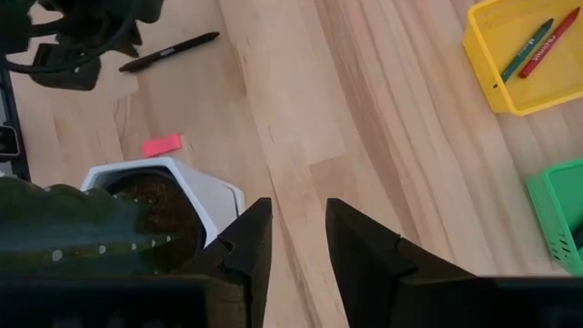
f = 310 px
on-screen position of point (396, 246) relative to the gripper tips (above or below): below
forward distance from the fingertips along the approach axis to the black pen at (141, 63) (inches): 13.3
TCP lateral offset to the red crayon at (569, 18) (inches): 11.7 right
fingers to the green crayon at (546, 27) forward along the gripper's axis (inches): 10.2
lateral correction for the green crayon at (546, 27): right
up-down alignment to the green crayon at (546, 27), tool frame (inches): 2.7 up
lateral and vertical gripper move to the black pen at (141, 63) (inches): 7.4 left, 1.0 up
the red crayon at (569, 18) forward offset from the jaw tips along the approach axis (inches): 10.2
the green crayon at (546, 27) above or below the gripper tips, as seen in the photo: above
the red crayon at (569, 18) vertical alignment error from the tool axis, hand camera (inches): 3.0 up
